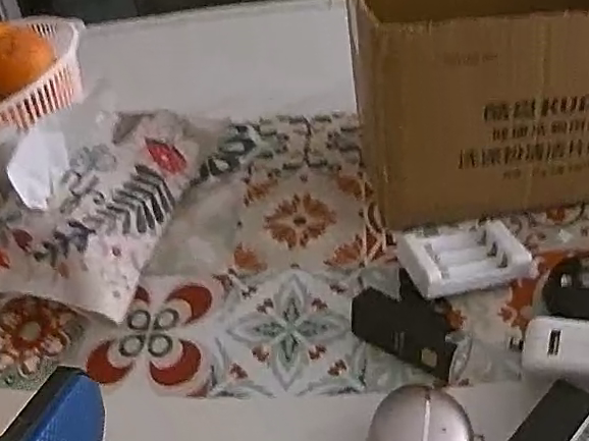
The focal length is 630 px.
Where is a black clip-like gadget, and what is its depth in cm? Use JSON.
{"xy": [404, 330], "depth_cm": 33.8}
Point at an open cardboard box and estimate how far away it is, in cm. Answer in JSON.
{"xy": [526, 84], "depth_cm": 36.6}
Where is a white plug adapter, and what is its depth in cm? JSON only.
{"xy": [567, 350], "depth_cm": 29.4}
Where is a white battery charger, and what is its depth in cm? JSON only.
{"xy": [467, 259], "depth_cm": 39.0}
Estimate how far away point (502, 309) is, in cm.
37.4
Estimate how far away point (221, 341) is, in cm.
37.1
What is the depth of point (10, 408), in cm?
33.4
